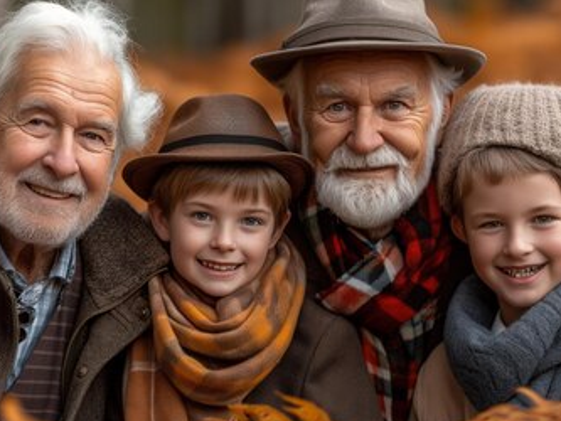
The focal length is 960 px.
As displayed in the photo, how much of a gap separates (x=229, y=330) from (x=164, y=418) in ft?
1.14

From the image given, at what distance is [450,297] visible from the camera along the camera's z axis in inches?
127

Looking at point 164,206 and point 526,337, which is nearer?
point 526,337

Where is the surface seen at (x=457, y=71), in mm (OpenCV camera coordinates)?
(616, -485, 3425)

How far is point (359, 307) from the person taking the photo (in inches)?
124

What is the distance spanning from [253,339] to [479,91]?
1080 mm

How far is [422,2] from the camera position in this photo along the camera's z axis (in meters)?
3.41

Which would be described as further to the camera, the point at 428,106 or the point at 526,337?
the point at 428,106

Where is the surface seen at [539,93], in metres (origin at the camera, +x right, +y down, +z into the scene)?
(0.78, -0.35, 2.99)

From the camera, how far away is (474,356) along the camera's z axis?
278 cm

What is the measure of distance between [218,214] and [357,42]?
2.29ft

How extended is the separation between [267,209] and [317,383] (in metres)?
0.58

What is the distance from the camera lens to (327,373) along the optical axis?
3.11 metres

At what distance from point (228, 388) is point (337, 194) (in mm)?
718

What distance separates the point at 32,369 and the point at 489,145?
1.57 m

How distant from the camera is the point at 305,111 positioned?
3311 millimetres

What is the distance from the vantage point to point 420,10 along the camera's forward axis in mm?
3356

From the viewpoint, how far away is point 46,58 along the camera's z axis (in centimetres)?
299

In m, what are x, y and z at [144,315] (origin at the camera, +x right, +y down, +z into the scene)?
(-0.44, 0.34, 3.07)

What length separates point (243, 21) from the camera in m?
20.2
